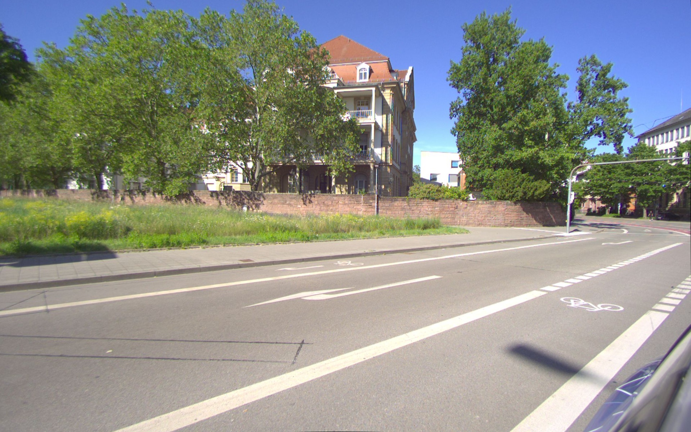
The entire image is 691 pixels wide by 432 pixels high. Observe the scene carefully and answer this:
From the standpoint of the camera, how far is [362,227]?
18727 mm

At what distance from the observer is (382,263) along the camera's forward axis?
1033 centimetres

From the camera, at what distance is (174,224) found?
43.1 feet

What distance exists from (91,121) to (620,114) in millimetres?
47514

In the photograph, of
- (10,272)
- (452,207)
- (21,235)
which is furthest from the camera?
(452,207)

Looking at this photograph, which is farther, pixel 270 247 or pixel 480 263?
pixel 270 247

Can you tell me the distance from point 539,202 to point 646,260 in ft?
76.6

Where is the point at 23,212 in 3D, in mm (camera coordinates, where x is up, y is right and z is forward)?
(-30, -10637, 11988)

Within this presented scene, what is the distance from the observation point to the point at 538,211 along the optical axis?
33.7 m

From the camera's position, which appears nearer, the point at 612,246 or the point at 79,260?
the point at 79,260

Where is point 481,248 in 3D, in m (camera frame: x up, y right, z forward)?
(-1.47, 5.80, 14.72)

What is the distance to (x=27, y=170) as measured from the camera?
150 feet

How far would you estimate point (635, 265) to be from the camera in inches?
416

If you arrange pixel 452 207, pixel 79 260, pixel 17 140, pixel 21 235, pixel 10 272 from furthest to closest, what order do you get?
1. pixel 17 140
2. pixel 452 207
3. pixel 21 235
4. pixel 79 260
5. pixel 10 272

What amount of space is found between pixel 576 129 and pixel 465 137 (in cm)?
1051

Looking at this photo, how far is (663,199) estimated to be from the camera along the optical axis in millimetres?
78566

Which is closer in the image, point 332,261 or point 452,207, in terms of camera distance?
point 332,261

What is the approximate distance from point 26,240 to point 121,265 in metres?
3.95

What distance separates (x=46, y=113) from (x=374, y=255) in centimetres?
3774

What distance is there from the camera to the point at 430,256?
1194 centimetres

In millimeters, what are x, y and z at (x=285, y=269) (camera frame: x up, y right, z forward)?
(-1403, -1393, 8995)

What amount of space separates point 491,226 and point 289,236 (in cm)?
2013

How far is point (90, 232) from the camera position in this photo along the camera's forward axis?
36.5 feet
